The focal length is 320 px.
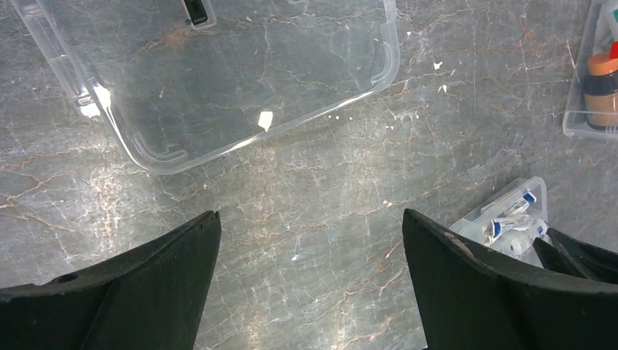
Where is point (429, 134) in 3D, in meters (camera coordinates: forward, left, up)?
(0.321, -0.118, 0.042)

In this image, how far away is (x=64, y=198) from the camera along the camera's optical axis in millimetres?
201

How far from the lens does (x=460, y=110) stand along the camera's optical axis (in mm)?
331

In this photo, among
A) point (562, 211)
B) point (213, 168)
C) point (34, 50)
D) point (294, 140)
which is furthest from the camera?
point (562, 211)

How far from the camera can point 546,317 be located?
0.057 meters

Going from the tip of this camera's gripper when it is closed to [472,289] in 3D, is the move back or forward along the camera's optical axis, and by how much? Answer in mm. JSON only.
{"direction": "back", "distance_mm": 67}

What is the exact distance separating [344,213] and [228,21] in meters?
0.187

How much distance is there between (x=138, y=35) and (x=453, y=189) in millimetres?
332

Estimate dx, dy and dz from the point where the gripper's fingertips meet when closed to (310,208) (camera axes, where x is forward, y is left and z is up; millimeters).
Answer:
(134, 1, -10)

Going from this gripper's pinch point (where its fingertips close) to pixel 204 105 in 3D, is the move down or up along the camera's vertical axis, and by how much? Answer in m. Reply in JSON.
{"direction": "up", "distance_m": 0.069}

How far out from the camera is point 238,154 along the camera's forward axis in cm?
24.2

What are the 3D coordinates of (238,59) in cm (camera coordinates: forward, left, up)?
(22.4, 5.4, 8.3)

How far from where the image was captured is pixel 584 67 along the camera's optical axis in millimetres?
397

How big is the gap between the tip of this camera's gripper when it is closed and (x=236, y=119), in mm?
119

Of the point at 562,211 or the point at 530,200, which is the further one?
the point at 562,211

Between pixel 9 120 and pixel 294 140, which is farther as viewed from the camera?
pixel 294 140

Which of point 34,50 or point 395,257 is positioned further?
point 395,257

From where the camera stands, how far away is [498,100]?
35.3cm

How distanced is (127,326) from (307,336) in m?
0.282

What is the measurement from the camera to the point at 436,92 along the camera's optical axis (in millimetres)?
311

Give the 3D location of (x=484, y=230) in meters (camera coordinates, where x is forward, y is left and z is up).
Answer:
(0.355, -0.194, -0.062)

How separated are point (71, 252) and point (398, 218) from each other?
28.2cm

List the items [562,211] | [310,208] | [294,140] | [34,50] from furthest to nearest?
[562,211]
[310,208]
[294,140]
[34,50]

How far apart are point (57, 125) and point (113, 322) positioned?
17.7 centimetres

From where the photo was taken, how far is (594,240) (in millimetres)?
559

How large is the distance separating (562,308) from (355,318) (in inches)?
12.68

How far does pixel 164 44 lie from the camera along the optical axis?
20.2 cm
